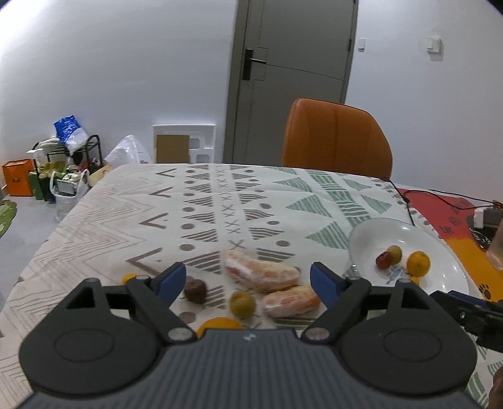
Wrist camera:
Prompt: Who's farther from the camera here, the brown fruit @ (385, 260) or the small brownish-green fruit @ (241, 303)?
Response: The brown fruit sits farther back.

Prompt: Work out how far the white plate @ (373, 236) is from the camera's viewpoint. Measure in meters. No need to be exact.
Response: It's roughly 0.31 meters from the lens.

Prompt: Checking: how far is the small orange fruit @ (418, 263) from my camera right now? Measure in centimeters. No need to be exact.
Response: 25 centimeters or so.

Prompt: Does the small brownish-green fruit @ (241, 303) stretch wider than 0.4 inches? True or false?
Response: True.

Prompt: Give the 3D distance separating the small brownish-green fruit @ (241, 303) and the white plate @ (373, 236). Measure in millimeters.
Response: About 220 millimeters.

